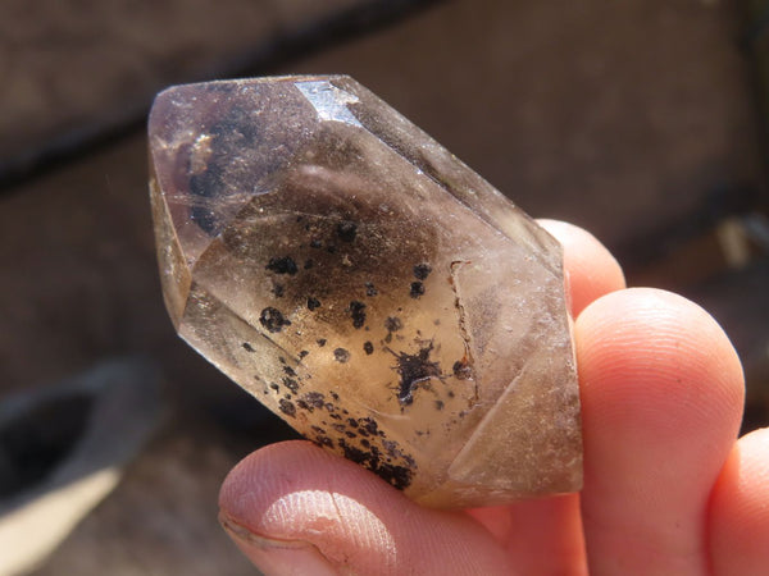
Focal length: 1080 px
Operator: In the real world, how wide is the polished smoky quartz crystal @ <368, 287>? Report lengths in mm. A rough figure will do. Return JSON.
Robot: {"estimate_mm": 30}
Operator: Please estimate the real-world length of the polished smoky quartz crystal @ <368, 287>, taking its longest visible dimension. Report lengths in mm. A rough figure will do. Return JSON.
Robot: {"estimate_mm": 55}
